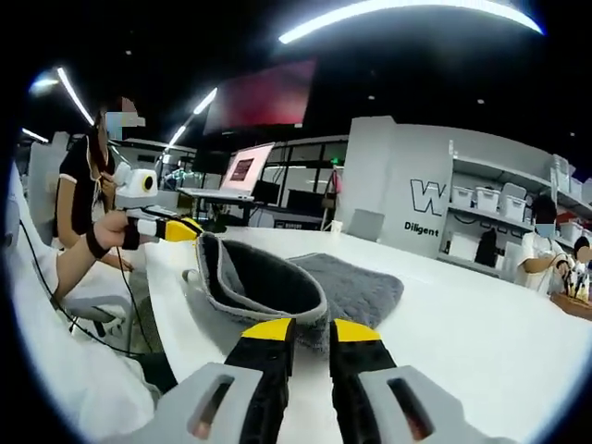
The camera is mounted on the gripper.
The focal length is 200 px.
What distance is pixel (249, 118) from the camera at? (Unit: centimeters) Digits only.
68.6

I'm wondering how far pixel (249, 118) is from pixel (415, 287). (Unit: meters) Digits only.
0.814

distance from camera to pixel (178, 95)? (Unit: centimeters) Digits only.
252.0

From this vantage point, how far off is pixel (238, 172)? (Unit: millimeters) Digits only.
813

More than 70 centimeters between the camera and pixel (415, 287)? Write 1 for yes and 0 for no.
0

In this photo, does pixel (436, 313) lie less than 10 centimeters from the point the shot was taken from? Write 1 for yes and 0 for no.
0

